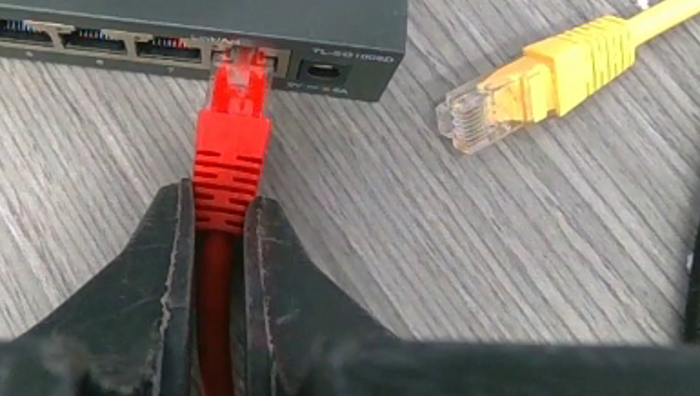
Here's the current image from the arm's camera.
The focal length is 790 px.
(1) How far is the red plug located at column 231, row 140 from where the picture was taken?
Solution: about 134 mm
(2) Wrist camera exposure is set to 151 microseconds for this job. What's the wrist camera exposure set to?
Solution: 151 microseconds
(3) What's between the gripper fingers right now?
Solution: A red network cable
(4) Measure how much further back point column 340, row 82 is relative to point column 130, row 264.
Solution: about 50 mm
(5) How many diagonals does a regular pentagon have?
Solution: A regular pentagon has five diagonals.
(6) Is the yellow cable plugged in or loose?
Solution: The yellow cable's visible end is unplugged and lying loose on the table.
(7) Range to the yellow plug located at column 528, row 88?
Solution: about 155 mm
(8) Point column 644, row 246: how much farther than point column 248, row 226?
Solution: about 39 mm
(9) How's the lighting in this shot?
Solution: Bright enough to see clearly
